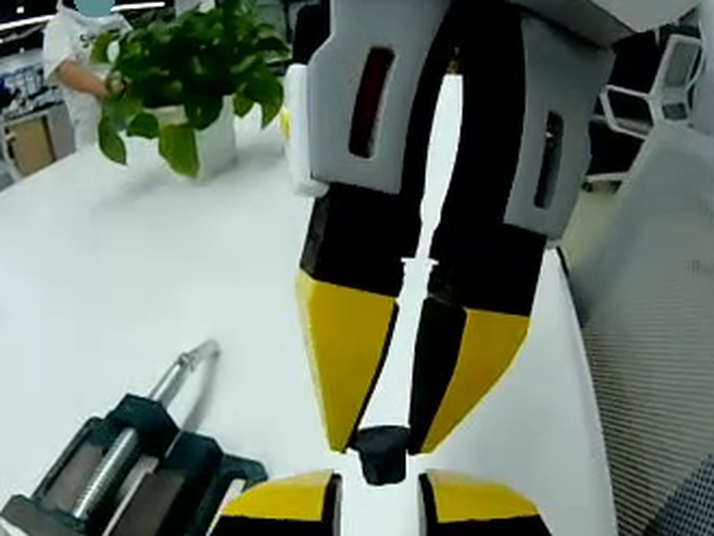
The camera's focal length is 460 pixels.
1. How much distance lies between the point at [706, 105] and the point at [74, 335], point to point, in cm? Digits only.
236.3
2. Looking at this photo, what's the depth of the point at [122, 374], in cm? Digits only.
31.2
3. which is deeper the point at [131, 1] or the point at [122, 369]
point at [131, 1]
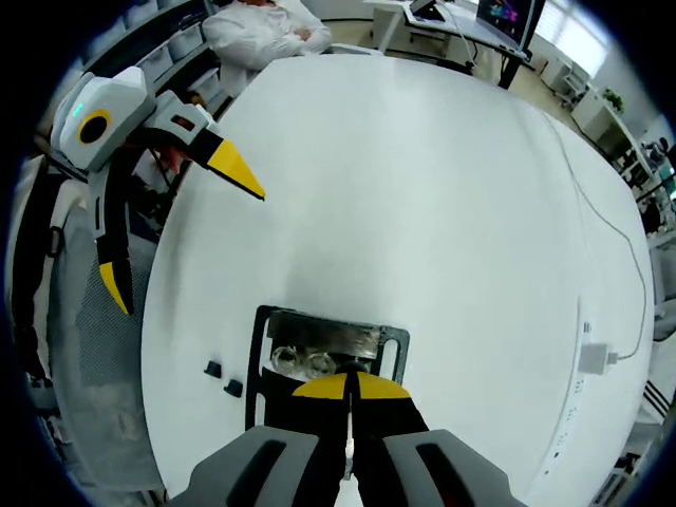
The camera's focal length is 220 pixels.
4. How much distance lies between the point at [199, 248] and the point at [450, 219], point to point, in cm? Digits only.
27.6
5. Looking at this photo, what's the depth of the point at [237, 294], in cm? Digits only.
20.0
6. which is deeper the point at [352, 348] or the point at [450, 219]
point at [450, 219]
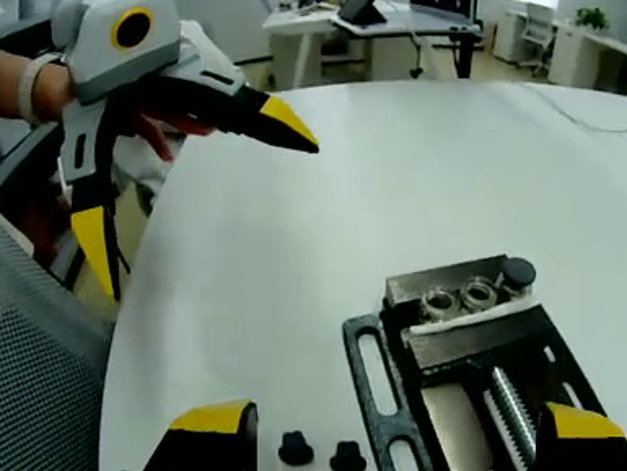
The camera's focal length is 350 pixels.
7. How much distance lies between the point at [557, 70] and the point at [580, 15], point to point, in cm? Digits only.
85.1
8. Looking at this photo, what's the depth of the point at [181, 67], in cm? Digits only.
21.4
